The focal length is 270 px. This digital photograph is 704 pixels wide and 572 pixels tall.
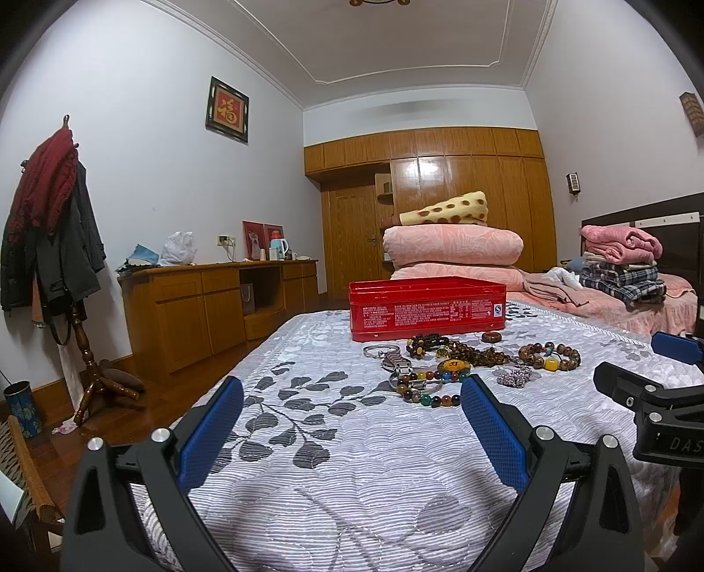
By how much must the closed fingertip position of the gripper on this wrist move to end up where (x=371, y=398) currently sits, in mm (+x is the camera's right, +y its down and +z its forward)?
(16, 46, 79)

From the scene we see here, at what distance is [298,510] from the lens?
94 millimetres

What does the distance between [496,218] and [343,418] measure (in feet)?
12.147

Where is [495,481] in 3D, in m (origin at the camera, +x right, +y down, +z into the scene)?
(0.071, 0.091, 0.098)

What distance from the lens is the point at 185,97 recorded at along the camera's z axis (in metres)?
1.559

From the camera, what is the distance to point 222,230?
2.298m

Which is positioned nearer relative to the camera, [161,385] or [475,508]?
[475,508]

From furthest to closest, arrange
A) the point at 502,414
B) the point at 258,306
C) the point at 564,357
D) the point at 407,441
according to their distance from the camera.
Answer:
1. the point at 258,306
2. the point at 564,357
3. the point at 407,441
4. the point at 502,414

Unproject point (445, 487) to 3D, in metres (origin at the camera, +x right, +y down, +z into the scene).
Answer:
(0.045, 0.092, 0.103)

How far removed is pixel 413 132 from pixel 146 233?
350.0 cm

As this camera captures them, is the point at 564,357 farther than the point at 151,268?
No

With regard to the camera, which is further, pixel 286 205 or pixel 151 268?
pixel 286 205

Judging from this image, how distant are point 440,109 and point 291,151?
227.3cm

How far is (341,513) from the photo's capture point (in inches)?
3.65

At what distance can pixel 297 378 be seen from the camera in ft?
0.849

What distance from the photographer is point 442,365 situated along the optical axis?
9.86 inches

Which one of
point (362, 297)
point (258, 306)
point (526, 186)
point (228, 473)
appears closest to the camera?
point (228, 473)

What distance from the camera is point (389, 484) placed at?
110 millimetres

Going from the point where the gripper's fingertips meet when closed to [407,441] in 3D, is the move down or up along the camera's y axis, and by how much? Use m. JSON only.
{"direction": "down", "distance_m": 0.052}

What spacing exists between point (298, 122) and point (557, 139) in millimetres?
3750

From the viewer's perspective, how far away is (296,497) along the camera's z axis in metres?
0.103

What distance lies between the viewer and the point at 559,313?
41.8 cm

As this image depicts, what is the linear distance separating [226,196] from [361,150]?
2.151 m

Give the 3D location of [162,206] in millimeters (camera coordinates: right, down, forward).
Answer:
(-1465, -719, 1609)

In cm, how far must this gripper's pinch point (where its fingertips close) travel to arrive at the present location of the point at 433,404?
9.3

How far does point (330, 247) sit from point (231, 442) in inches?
171.99

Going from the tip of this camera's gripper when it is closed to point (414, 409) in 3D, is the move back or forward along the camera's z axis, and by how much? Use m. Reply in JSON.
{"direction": "forward", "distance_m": 0.055}
